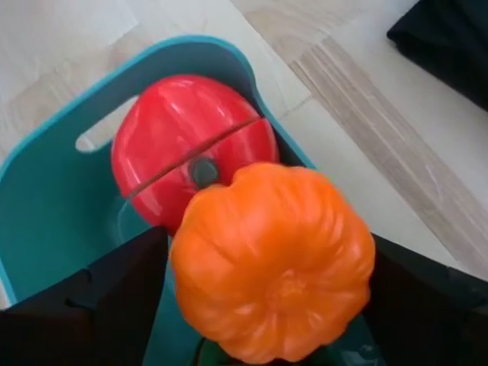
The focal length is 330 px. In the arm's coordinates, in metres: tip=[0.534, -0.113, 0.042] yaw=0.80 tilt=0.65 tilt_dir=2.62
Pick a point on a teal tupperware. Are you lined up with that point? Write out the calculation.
Teal tupperware: pixel (60, 218)
Spot straight below the gripper: (257, 243)
Error right in the picture ~ -0.075 m
Error up in the picture ~ 0.011 m
Picture right, in the arm's axes = (cos(yaw), sin(yaw)) = (cos(0.80), sin(0.80)) = (0.697, 0.717)
Picture up, in the arm's axes = (-sin(yaw), cos(yaw)) = (-0.717, 0.697)
Move = error right * picture right + error up * picture up = -0.075 * (0.697, 0.717) + 0.011 * (-0.717, 0.697) = (-0.060, -0.046) m
Target = tip + move = (0.534, -0.113) + (-0.060, -0.046) = (0.474, -0.159) m
Distance to move = sqrt((-0.060)**2 + (-0.046)**2) = 0.076 m
Lined up (within 0.02 m)? 0.076 >= 0.02, so no
